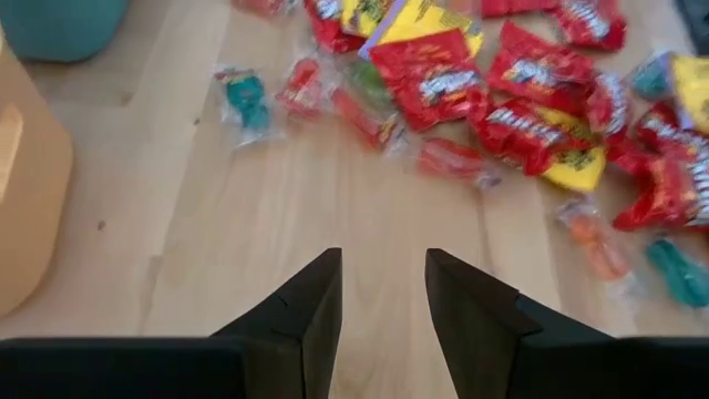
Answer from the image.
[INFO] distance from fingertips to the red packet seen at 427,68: 192 mm
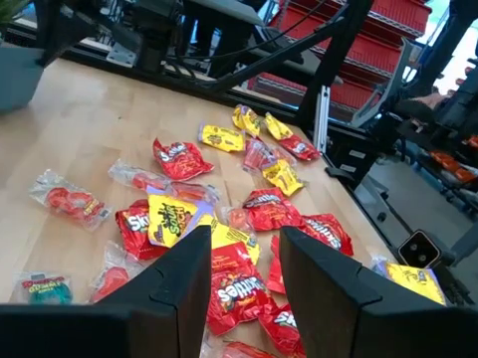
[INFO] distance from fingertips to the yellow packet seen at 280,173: 377 mm
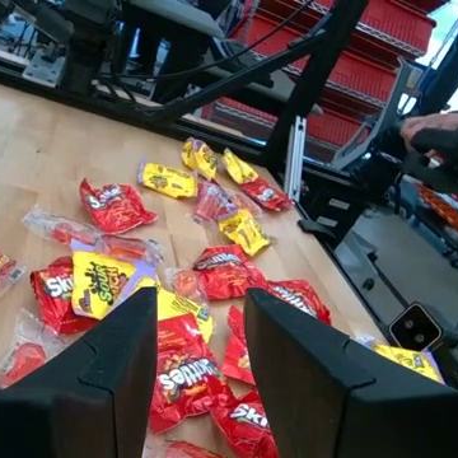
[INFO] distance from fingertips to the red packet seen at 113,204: 330 mm
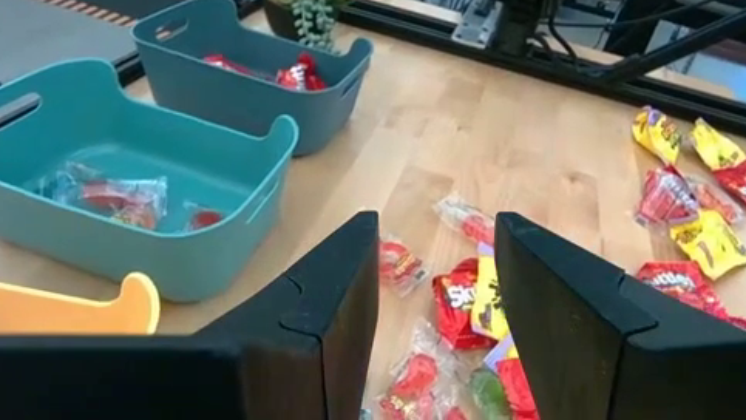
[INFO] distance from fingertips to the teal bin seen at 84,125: 399 mm
